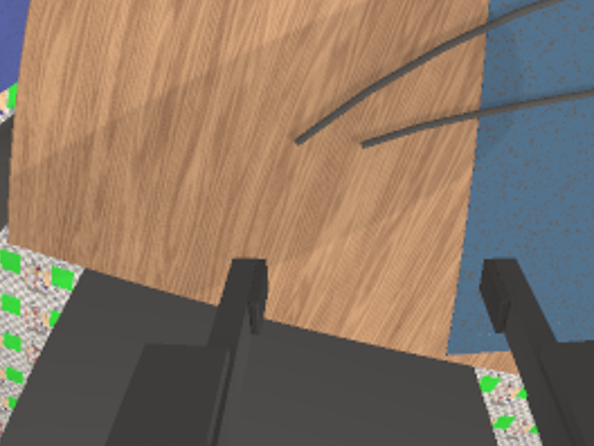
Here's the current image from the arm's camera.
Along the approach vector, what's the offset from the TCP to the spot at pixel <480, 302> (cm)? 23.1 centimetres.
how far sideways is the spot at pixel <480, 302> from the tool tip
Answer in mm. It's 103 millimetres right.
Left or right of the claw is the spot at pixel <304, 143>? Left, I think.
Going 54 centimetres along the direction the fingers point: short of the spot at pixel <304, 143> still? No
